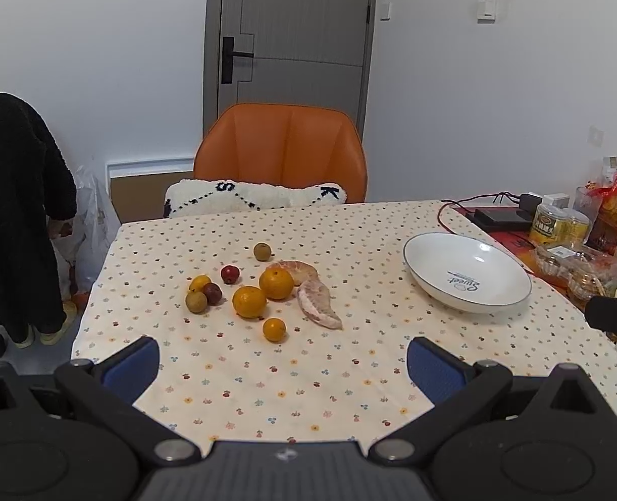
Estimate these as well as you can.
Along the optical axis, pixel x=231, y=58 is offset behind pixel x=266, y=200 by 0.6 meters.
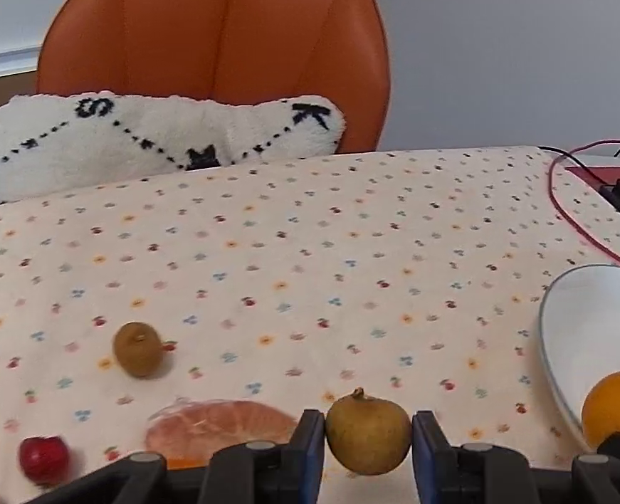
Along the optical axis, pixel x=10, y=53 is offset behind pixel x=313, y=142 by 0.6 meters.
